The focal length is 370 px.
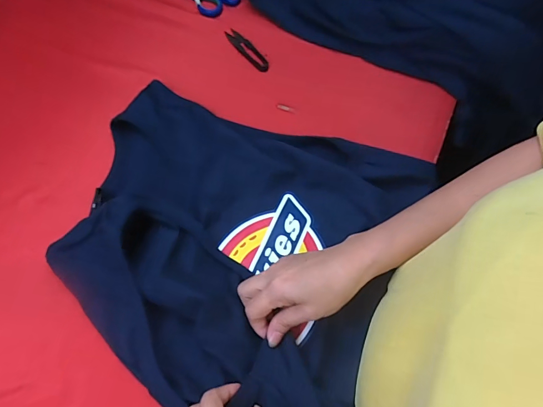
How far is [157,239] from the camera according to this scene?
15.43 inches

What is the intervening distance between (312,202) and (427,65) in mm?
276

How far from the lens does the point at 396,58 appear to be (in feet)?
1.837

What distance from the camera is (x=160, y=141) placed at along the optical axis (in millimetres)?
474

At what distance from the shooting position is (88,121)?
20.10 inches

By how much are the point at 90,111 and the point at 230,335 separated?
370mm

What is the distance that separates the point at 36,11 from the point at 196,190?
1.414 feet

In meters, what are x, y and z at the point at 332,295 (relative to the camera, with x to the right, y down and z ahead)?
(0.055, 0.085, 0.335)

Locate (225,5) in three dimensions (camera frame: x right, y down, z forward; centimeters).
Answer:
(-7.5, -31.6, 62.0)

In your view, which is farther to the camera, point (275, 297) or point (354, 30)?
point (354, 30)

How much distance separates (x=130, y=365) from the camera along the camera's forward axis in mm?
359

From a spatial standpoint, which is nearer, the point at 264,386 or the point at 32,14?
the point at 264,386

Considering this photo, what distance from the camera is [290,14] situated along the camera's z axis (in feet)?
1.968

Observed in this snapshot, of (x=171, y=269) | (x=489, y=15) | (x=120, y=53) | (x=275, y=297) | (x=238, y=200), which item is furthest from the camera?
(x=120, y=53)

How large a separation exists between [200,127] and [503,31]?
0.417 metres

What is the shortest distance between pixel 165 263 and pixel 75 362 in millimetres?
137

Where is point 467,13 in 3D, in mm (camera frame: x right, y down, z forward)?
(257, -247, 516)

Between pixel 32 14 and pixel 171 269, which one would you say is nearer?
pixel 171 269

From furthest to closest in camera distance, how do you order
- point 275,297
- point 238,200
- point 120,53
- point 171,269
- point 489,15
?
point 120,53
point 489,15
point 238,200
point 171,269
point 275,297

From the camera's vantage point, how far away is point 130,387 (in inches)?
14.24

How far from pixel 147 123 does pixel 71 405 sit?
332mm

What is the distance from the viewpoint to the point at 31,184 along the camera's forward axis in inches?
18.01

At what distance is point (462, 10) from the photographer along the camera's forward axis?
1.694ft
